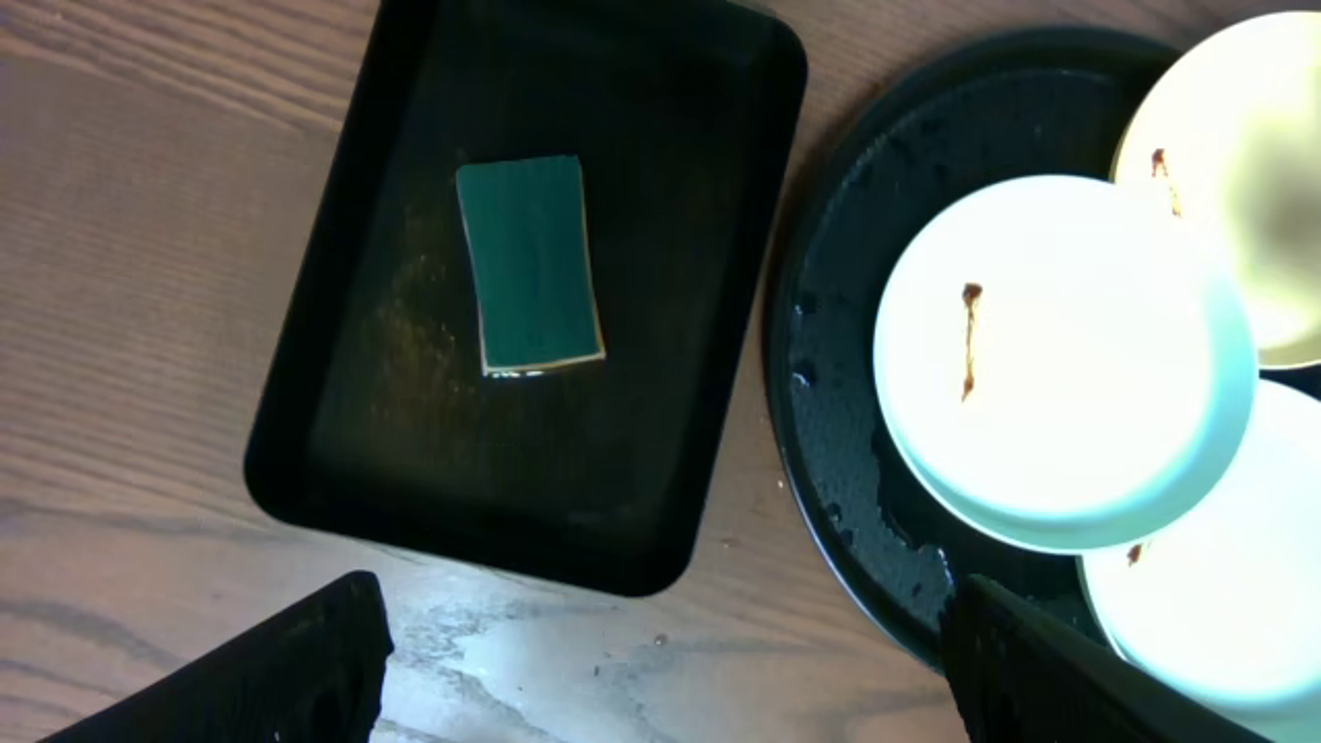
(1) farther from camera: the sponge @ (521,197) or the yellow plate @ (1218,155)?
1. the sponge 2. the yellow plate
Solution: 2
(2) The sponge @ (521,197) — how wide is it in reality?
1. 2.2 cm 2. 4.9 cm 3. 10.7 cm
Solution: 2
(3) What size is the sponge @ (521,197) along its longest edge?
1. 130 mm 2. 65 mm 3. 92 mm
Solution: 3
